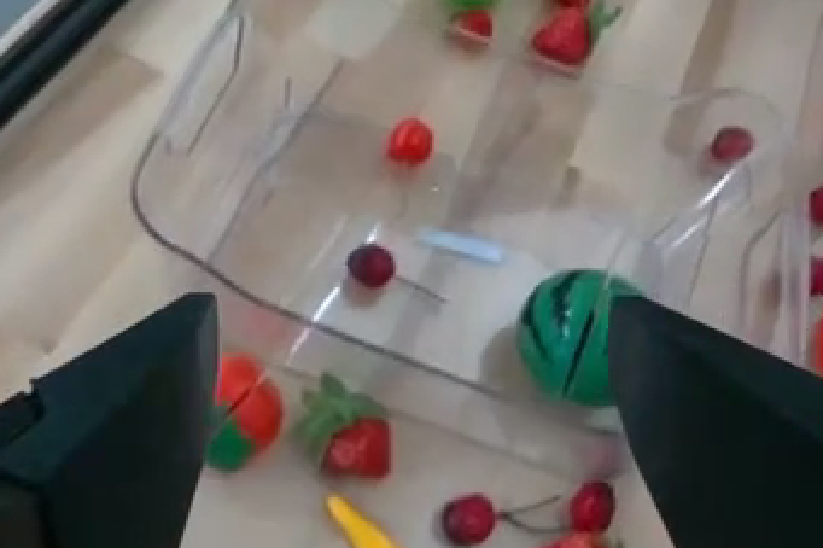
In the photo, the tupperware at x=457, y=254 is found to the right of the gripper.
In the pointing direction, the distance still to close between the jaws and the tupperware at x=457, y=254 is 10.8 inches.
